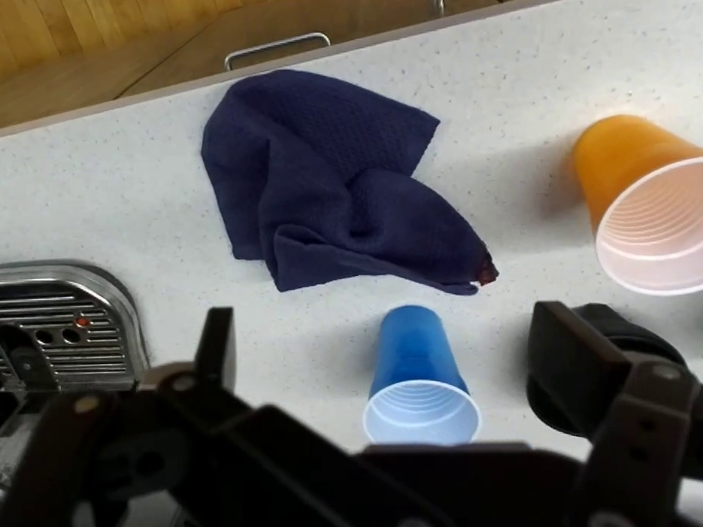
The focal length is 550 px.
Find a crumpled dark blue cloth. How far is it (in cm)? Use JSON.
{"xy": [319, 180], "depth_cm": 42.5}
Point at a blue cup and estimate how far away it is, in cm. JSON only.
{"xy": [415, 349], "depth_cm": 45.5}
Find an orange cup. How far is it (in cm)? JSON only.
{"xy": [635, 158], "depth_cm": 33.5}
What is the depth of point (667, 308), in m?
0.475
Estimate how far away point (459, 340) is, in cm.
53.2
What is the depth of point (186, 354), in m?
0.609
